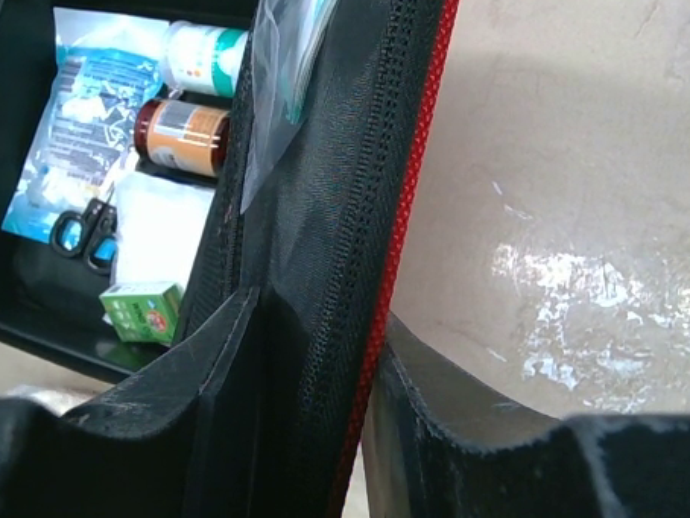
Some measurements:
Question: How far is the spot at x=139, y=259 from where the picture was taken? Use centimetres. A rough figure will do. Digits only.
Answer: 37

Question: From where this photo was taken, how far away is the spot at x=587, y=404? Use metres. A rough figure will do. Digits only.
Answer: 0.34

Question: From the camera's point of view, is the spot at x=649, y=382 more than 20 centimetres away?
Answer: Yes

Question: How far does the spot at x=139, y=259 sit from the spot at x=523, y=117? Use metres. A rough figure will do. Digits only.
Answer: 0.25

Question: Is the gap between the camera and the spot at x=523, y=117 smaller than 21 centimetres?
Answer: No

